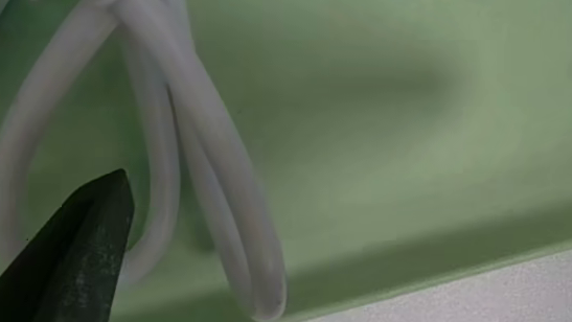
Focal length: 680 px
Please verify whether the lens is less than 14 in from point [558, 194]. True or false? True
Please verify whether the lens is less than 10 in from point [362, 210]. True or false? True
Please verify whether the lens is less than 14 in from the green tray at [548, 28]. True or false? True
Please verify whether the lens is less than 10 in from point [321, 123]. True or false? True
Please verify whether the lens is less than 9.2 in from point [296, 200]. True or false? True
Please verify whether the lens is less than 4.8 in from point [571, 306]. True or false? False
